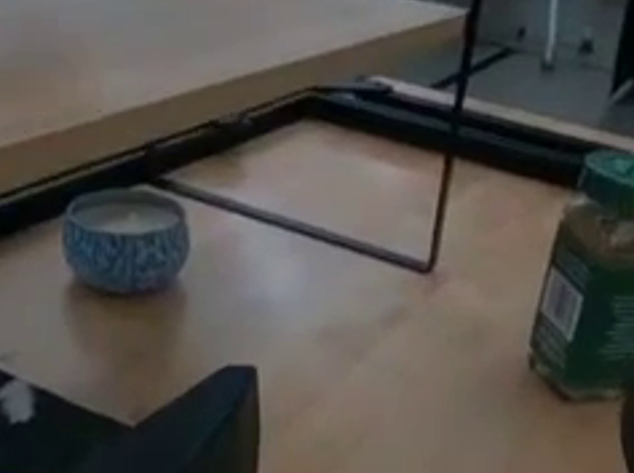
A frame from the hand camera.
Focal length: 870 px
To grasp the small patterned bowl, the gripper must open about 0.06m.
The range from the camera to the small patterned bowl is 0.43m.
